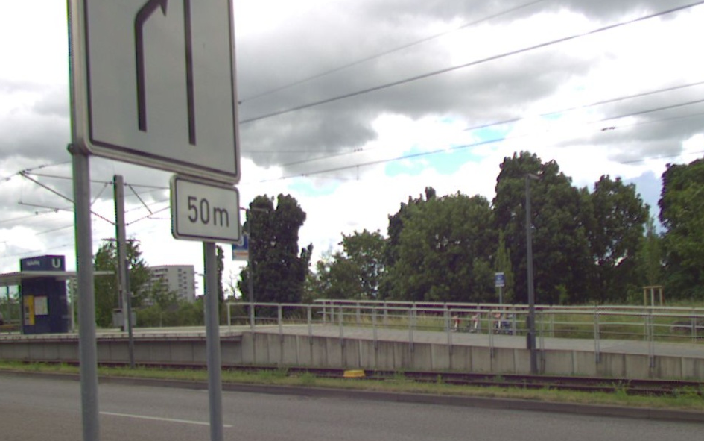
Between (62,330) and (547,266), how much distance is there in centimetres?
2619

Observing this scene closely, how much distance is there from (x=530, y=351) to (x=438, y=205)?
1054 inches

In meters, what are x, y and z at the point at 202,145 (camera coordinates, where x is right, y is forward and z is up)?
(-0.82, 4.15, 0.40)

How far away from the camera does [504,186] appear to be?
144ft

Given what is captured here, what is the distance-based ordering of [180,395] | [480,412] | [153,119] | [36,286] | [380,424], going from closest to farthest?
[153,119] < [380,424] < [480,412] < [180,395] < [36,286]

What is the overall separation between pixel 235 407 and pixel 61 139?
9301 mm

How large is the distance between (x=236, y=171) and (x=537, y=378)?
13.4 metres

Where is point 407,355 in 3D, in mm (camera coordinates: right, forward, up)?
(1506, 20044, -3577)

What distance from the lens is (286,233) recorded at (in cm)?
5804

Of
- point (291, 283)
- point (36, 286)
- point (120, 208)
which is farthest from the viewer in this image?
point (291, 283)

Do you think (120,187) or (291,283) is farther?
(291,283)

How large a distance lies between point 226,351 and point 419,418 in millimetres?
15042

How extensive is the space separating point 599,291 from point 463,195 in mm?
10359

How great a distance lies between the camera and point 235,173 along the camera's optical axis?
4408 mm

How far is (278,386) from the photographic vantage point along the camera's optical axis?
45.1 ft

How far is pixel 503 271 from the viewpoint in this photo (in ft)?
128

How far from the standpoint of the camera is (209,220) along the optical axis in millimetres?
4166

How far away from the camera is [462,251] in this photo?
43681 mm

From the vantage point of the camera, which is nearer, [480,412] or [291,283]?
[480,412]

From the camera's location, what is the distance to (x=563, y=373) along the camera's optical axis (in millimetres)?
17355

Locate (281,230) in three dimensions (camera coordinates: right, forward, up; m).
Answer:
(-5.44, 57.69, -0.81)

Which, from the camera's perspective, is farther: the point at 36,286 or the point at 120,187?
the point at 36,286

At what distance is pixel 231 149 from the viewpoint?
14.5 feet
